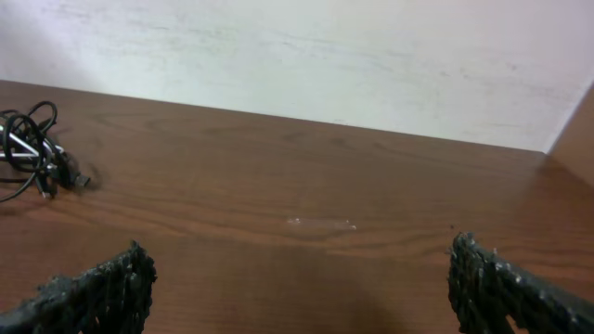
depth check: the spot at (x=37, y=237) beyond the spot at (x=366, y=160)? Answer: no
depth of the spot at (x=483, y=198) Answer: 17.8 inches
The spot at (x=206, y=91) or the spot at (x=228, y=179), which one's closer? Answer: the spot at (x=228, y=179)
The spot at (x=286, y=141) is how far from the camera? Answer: 20.6 inches
